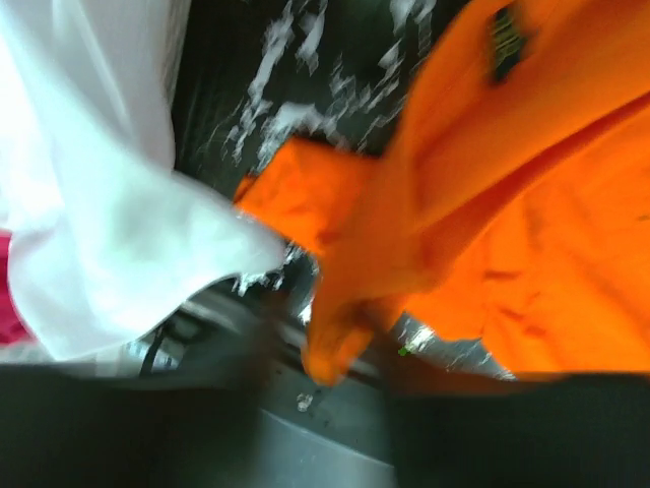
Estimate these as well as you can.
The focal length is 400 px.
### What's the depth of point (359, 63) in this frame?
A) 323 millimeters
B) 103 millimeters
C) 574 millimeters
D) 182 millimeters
D

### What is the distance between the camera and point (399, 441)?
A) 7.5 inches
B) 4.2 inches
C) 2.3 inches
B

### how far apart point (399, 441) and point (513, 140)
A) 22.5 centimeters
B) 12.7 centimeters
B

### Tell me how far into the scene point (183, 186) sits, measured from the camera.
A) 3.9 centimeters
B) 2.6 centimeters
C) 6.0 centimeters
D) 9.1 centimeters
D

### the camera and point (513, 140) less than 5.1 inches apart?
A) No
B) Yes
A

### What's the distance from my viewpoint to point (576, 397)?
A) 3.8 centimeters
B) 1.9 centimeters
A

